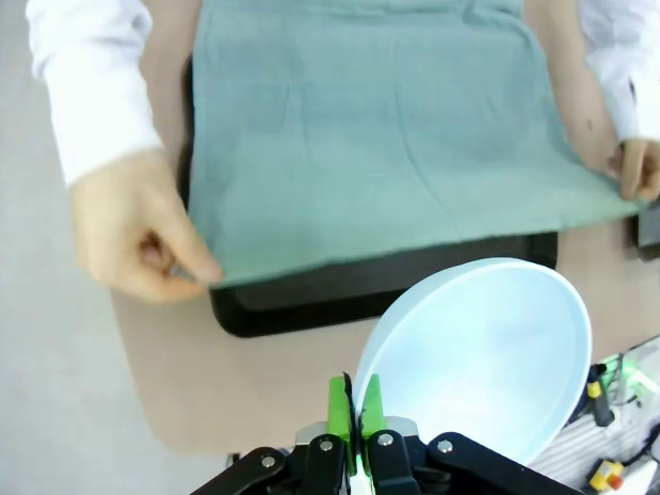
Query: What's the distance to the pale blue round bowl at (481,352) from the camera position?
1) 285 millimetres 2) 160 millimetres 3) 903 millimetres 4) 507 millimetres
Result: 2
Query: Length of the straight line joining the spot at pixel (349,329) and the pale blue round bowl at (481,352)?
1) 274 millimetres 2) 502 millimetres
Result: 1
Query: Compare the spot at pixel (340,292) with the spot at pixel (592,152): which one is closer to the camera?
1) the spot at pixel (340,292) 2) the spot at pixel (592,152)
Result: 1
